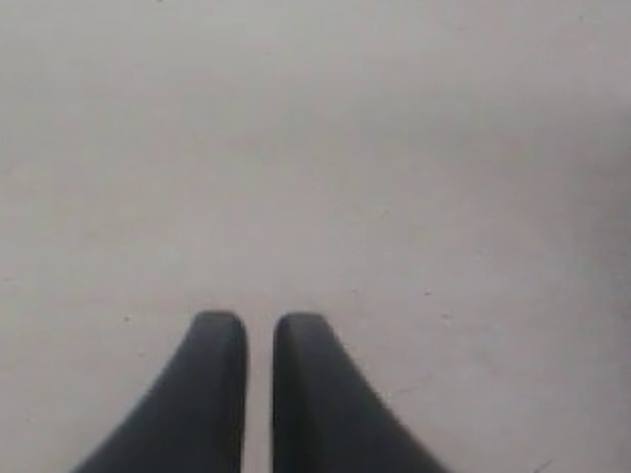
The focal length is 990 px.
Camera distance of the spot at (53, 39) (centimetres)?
49 cm
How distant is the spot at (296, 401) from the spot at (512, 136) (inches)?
16 in
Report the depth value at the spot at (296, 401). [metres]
0.09 m
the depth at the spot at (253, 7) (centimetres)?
55 cm
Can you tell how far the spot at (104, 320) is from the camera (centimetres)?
36 cm
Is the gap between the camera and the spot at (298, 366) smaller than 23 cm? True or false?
True
